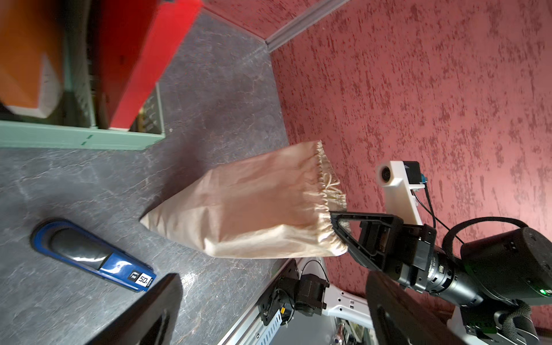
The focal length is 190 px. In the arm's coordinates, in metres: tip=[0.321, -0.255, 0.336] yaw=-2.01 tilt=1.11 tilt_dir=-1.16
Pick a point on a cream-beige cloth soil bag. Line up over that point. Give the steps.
Cream-beige cloth soil bag: at (254, 211)
Going straight down, the gripper lands at: (108, 249)
Gap right in the picture ≈ 0.122 m
Gap up in the picture ≈ 0.046 m
Picture right, in the arm's axes = (cos(yaw), sin(yaw)) = (cos(-2.01), sin(-2.01)) = (-0.425, -0.905)
Picture up, in the arm's axes = (-sin(yaw), cos(yaw)) = (0.905, -0.425)
Move = gap right * picture right + gap up * picture up = 0.122 * (-0.425, -0.905) + 0.046 * (0.905, -0.425) = (-0.010, -0.130) m
Target = tip + move = (0.321, -0.255) + (-0.010, -0.130) = (0.311, -0.385) m
Distance to move = sqrt((-0.010)^2 + (-0.130)^2) = 0.130 m
Already lined up (within 0.02 m)? 0.130 >= 0.02, so no
